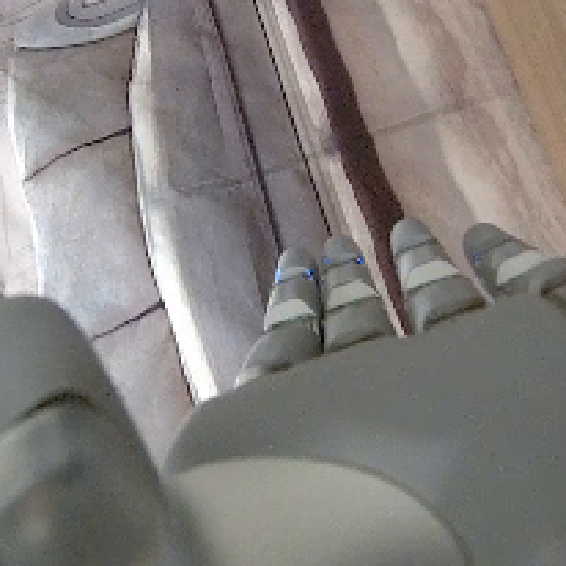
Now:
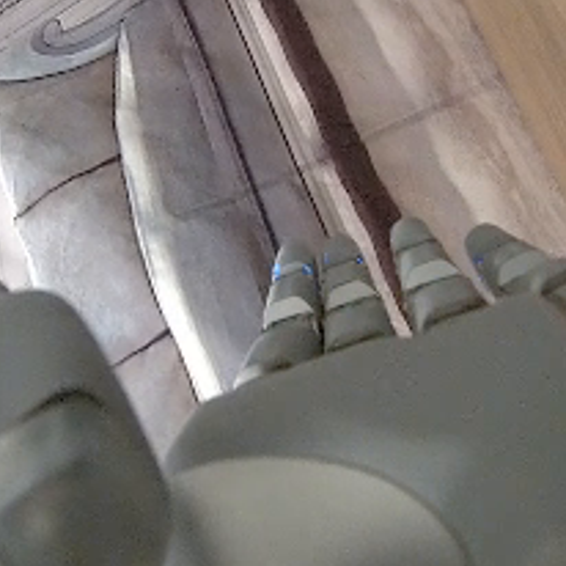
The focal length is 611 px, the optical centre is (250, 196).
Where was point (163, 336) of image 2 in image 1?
[156, 308]
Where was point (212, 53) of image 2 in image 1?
[230, 38]
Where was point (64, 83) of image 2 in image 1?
[83, 55]
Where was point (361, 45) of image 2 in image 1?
[378, 41]
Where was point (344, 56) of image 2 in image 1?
[361, 51]
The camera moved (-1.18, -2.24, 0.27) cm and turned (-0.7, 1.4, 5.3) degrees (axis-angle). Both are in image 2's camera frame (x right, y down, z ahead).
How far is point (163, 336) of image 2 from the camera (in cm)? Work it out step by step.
In image 1: (156, 308)
Lens distortion: small, but non-square pixels can throw off triangulation
Depth by eye ≈ 57.5 cm
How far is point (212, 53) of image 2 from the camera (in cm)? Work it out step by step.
In image 1: (230, 38)
Lens distortion: small, but non-square pixels can throw off triangulation
Depth by eye ≈ 69.4 cm
